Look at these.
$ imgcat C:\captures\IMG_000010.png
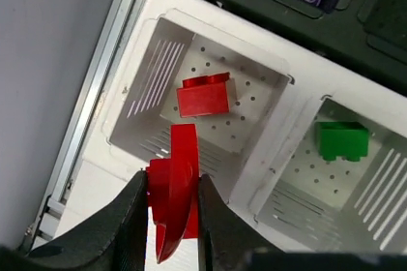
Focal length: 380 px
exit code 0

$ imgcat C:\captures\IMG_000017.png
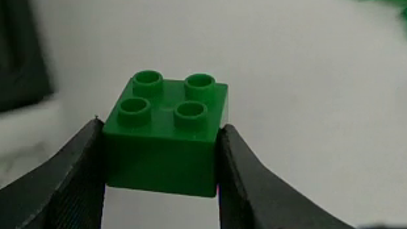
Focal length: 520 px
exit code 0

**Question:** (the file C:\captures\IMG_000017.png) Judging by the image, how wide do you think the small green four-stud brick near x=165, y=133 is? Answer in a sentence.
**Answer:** In reality, the small green four-stud brick near x=165, y=133 is 3.1 cm wide.

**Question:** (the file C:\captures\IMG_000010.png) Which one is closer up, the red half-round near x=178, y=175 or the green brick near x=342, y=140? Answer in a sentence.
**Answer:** Of the red half-round near x=178, y=175 and the green brick near x=342, y=140, the one in front from the camera's view is the red half-round.

